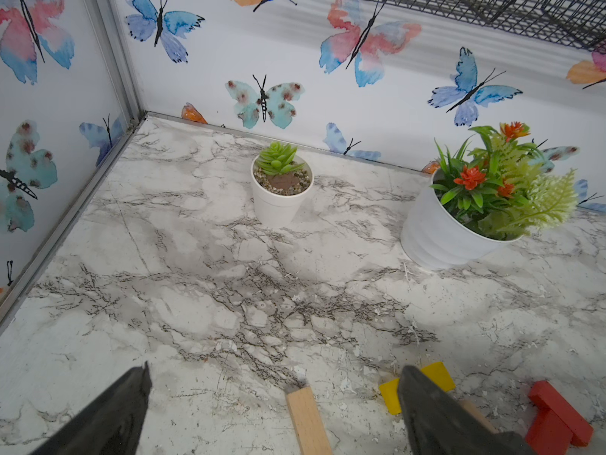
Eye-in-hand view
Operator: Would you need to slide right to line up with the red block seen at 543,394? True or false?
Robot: True.
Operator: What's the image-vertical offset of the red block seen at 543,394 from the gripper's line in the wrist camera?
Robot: 9.2 inches down.
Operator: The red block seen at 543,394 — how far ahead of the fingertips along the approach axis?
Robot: Around 5.5 inches.
